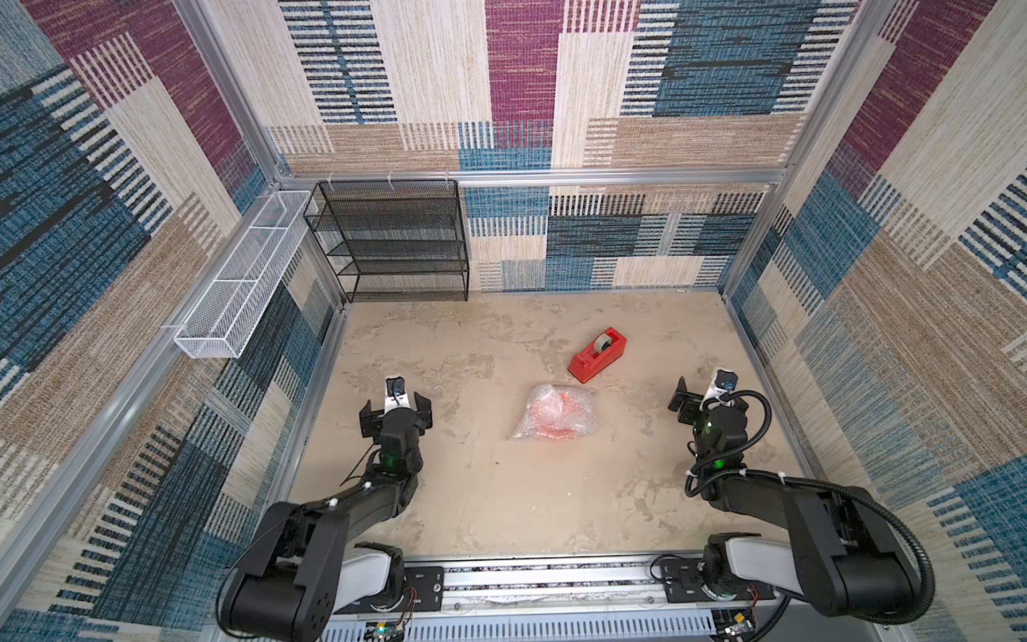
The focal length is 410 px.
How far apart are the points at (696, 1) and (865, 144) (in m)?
0.41
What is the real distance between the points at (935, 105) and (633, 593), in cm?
94.8
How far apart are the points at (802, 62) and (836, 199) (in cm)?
27.5
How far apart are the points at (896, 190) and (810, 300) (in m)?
0.28
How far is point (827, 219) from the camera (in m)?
0.86
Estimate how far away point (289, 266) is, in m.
0.83
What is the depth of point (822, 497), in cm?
49.4
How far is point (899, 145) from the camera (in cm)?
69.1
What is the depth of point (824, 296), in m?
0.88
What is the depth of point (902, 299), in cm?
69.3
